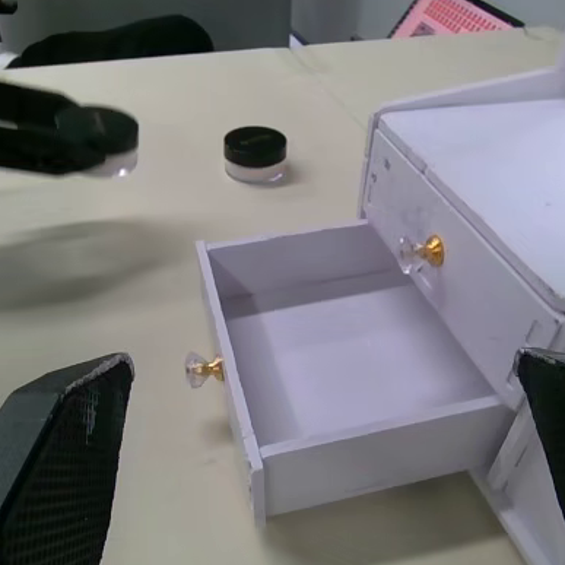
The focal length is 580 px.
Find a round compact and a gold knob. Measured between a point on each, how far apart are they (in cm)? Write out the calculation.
Round compact: at (256, 151), depth ≈ 48.0 cm
Gold knob: at (197, 370), depth ≈ 28.7 cm
Gap in the image plane ≈ 16.7 cm
Depth gap = 48.0 - 28.7 = 19.3 cm
Total distance = sqrt(gap in the image plane^2 + depth gap^2) = sqrt(16.7^2 + 19.3^2) = 25.5 cm
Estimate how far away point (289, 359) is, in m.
0.321
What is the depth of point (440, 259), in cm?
26.1
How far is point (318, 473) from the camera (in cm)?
24.4
